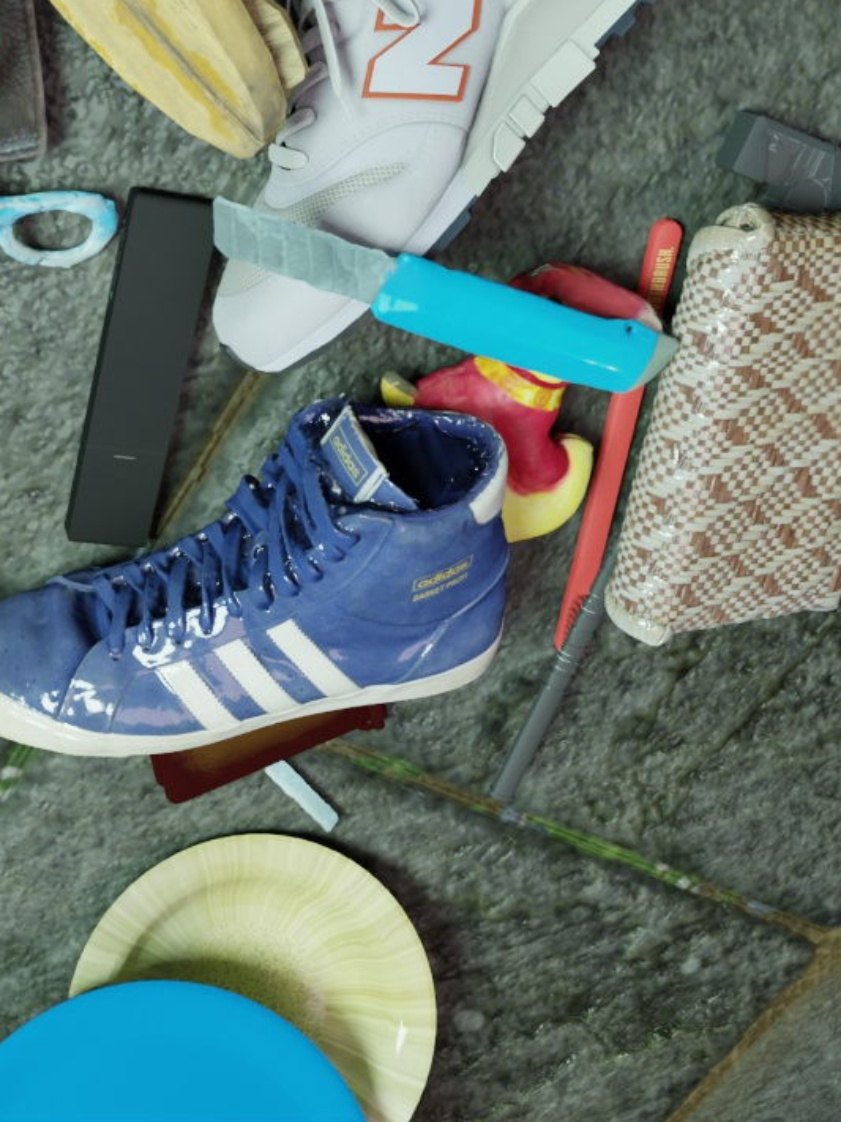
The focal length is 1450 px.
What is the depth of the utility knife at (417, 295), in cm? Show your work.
Opposite edges: (212, 234), (660, 371)
Physical span across the line of sight ≈ 16.2 cm
Span in the image = √((660 − 212)² + (371 − 234)²) = 468 px
Distance = focal length × physical span ÷ span in the image = 1450 × 16.2 ÷ 468 = 50.2 cm
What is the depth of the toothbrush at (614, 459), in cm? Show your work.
Opposite edges: (664, 217), (562, 644)
Physical span across the line of sight ≈ 19.6 cm
Span in the image = √((664 − 562)² + (644 − 217)²) = 439 px
Distance = focal length × physical span ÷ span in the image = 1450 × 19.6 ÷ 439 = 64.7 cm
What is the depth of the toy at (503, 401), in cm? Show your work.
Opposite edges: (380, 394), (660, 323)
Physical span across the line of sight ≈ 12.1 cm
Span in the image = √((660 − 380)² + (394 − 323)²) = 289 px
Distance = focal length × physical span ÷ span in the image = 1450 × 12.1 ÷ 289 = 60.7 cm
